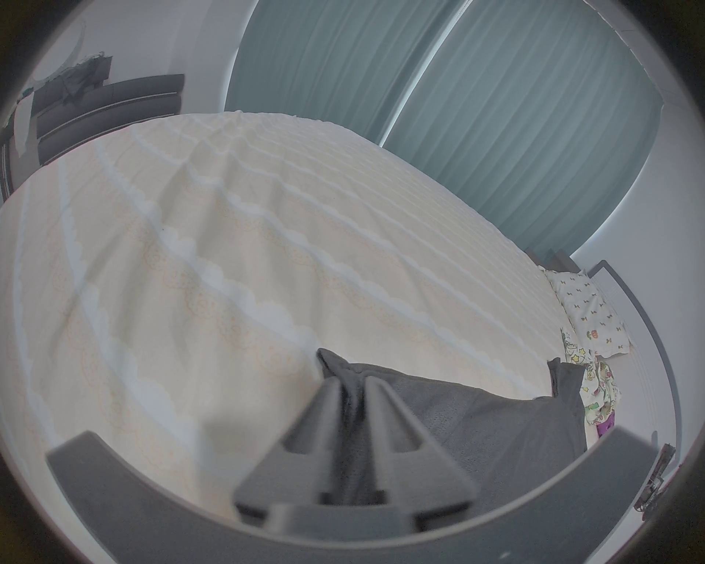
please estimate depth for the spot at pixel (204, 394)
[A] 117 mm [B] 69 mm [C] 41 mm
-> B
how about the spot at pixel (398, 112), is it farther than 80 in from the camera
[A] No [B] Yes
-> A
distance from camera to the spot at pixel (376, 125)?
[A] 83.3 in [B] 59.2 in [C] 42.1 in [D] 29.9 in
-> C
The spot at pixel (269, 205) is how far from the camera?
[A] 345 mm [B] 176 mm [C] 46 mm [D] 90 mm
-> B
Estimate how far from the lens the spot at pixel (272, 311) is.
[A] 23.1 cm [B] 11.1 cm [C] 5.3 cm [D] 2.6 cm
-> B
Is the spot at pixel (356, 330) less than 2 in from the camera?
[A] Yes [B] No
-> B
